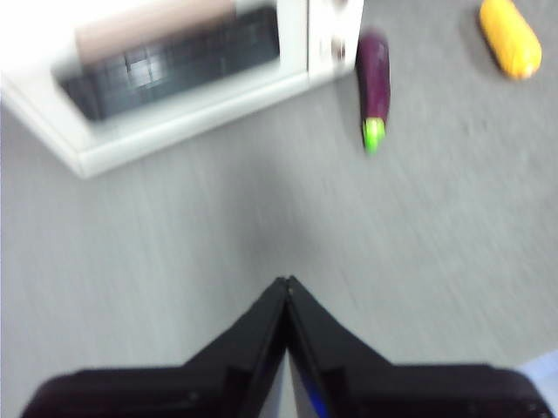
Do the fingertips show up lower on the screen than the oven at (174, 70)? Yes.
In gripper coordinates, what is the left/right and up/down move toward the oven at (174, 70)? Left by 11.5 centimetres, up by 6.3 centimetres.
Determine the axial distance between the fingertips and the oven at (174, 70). 32.8 centimetres.
